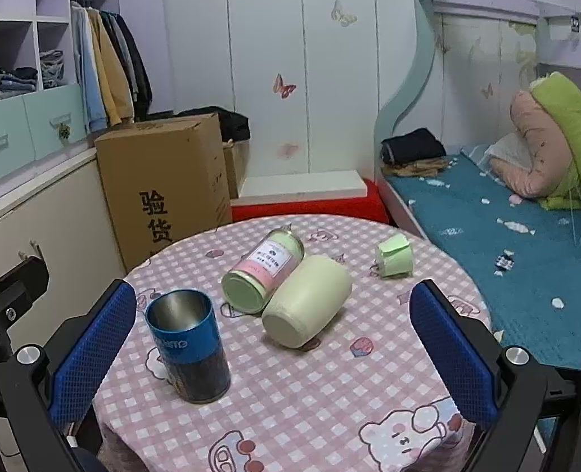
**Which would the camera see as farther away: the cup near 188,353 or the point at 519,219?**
In this photo, of the cup near 188,353 and the point at 519,219, the more distant one is the point at 519,219.

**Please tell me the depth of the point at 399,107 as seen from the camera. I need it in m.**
The range from the camera to the point at 399,107 is 1.75 m.

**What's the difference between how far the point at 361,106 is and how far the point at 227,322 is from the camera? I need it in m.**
Depth-wise, the point at 361,106 exceeds the point at 227,322 by 1.32 m.

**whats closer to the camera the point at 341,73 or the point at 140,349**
Looking at the point at 341,73 and the point at 140,349, the camera sits closer to the point at 140,349.

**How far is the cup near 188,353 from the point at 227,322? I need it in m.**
Straight-line distance, the cup near 188,353 to the point at 227,322: 0.16 m.

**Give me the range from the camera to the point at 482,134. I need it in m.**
As far as I can tell, the point at 482,134 is 1.82 m from the camera.

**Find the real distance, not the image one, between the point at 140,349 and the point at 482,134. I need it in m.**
The 3D distance between the point at 140,349 and the point at 482,134 comes to 2.11 m.

